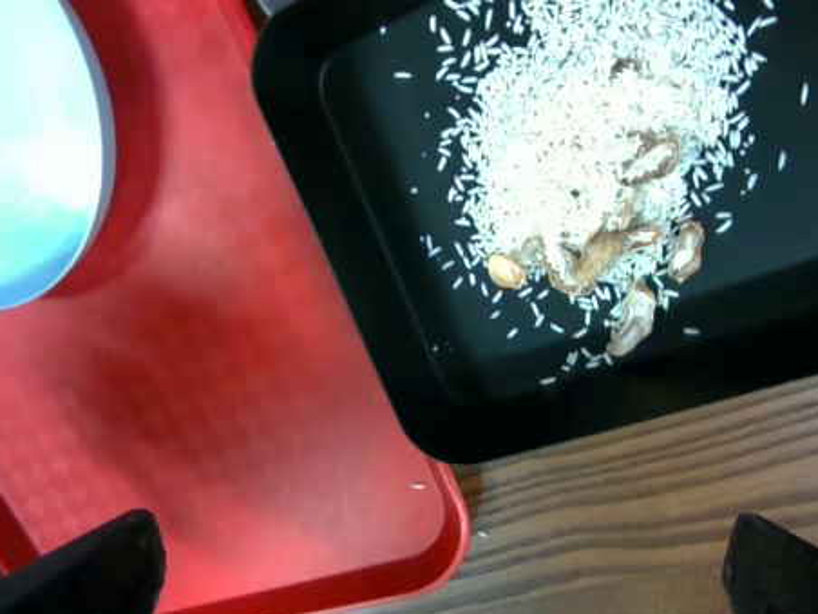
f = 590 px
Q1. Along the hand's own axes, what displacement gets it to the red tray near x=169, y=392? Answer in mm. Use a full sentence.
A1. Using the gripper's own axes, the move from the fingertips to the red tray near x=169, y=392 is 146 mm left, 89 mm down and 193 mm forward.

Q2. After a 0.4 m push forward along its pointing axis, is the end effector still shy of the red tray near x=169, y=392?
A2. Nope.

